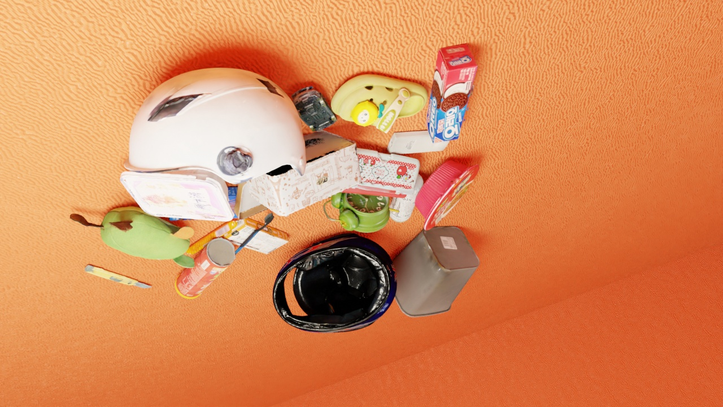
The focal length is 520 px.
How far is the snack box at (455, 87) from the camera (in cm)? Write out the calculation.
Endpoints: (460, 44), (442, 141)
Actual span ≈ 18.5 cm
Span in the image = sqrt((460 - 442)^2 + (141 - 44)^2) = 99 px
Distance = focal length * actual span / span in the image = 520 * 18.5 / 99 = 97.2 cm
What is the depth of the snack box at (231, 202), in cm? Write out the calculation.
Endpoints: (168, 219), (237, 216)
Actual span ≈ 14.1 cm
Span in the image = sqrt((237 - 168)^2 + (219 - 216)^2) = 69 px
Distance = focal length * actual span / span in the image = 520 * 14.1 / 69 = 106.3 cm
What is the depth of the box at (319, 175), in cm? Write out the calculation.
Endpoints: (235, 207), (357, 155)
Actual span ≈ 24.8 cm
Span in the image = sqrt((357 - 235)^2 + (207 - 155)^2) = 133 px
Distance = focal length * actual span / span in the image = 520 * 24.8 / 133 = 97.0 cm
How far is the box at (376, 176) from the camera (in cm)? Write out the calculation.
Endpoints: (356, 153), (420, 165)
Actual span ≈ 13.6 cm
Span in the image = sqrt((420 - 356)^2 + (165 - 153)^2) = 65 px
Distance = focal length * actual span / span in the image = 520 * 13.6 / 65 = 108.8 cm
